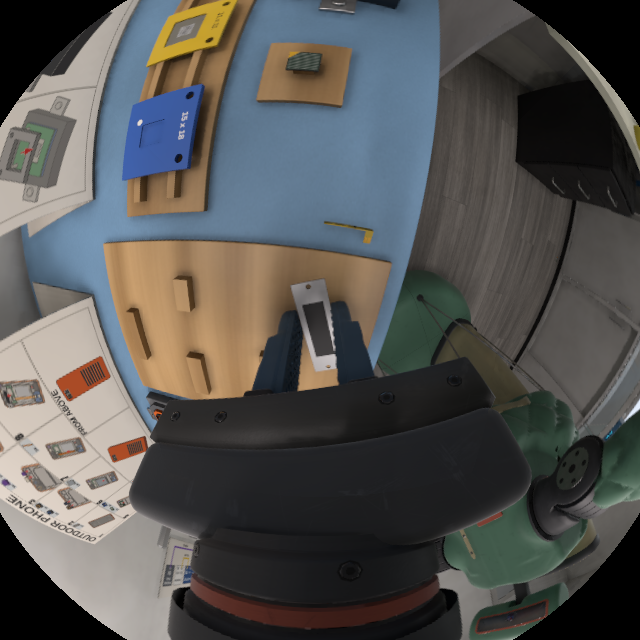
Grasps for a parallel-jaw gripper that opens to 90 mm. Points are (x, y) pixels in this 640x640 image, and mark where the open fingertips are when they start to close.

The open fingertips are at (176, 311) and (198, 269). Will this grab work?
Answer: Yes

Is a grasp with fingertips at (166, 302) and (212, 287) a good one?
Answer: Yes

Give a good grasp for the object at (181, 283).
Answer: [[166, 290], [207, 294]]

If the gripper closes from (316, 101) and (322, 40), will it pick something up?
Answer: Yes

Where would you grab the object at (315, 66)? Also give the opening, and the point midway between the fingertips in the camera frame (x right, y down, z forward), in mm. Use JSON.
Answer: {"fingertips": [[270, 68], [340, 69]], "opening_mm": 40, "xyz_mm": [-8, -143, 69]}

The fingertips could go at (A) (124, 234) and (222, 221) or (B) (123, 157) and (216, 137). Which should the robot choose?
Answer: B

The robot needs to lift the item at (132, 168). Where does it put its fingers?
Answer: [[121, 156], [222, 130]]

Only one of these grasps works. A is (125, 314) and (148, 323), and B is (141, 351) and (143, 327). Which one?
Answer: A

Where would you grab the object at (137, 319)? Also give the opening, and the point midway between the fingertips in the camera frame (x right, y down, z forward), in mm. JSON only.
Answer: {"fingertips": [[128, 330], [153, 336]], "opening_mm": 33, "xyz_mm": [-160, 12, 156]}

